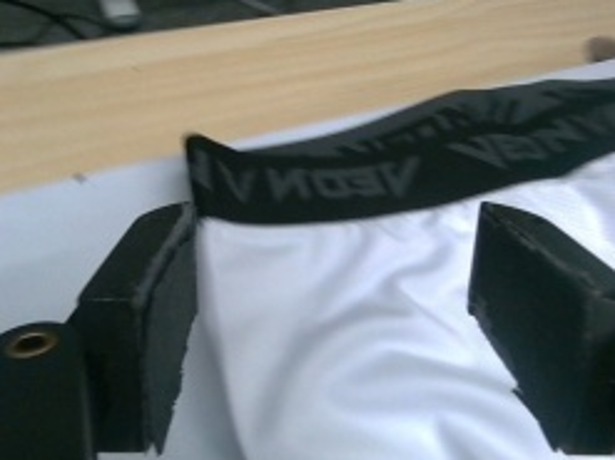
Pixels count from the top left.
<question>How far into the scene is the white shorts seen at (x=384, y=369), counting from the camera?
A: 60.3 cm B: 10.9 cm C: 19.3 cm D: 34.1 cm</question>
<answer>C</answer>
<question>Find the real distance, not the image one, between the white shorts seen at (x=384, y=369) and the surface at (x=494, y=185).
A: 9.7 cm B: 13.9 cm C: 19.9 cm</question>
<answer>A</answer>
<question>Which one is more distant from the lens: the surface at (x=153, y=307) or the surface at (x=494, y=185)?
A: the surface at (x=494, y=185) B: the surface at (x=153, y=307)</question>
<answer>A</answer>
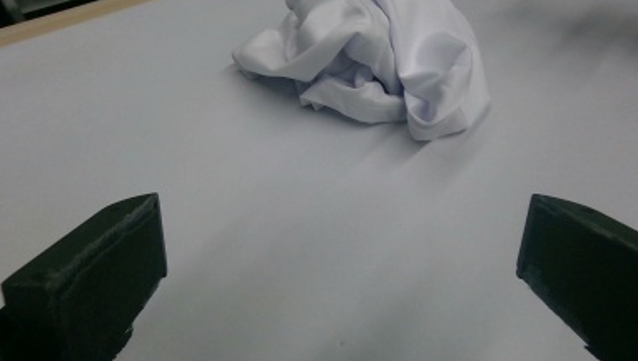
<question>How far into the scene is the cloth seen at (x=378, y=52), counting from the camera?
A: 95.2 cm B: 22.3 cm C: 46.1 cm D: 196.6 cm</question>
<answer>B</answer>
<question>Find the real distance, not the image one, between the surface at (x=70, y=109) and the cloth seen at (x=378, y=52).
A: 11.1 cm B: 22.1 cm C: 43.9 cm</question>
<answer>B</answer>
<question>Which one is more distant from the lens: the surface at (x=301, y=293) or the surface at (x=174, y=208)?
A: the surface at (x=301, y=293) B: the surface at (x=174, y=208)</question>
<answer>B</answer>
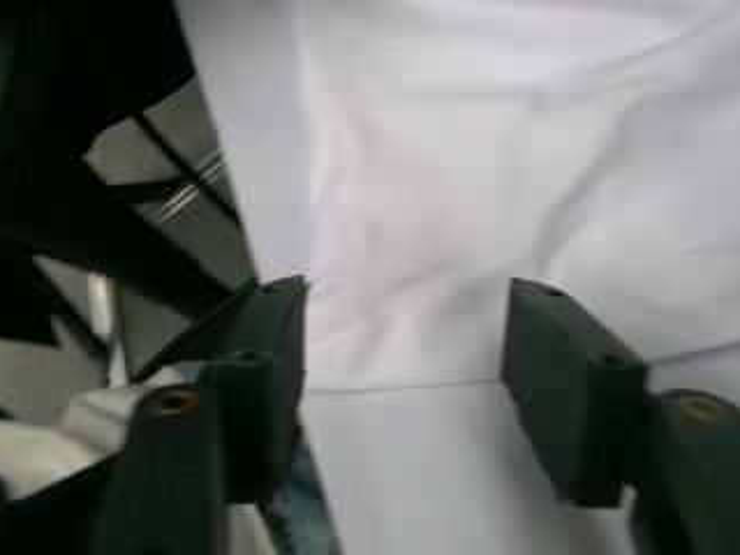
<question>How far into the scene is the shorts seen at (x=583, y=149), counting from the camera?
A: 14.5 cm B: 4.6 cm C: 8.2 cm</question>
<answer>A</answer>
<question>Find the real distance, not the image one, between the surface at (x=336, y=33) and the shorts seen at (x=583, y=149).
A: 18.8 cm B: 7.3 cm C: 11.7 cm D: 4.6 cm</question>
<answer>C</answer>
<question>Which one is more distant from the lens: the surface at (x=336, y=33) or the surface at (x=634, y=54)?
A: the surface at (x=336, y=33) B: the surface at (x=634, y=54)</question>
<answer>A</answer>
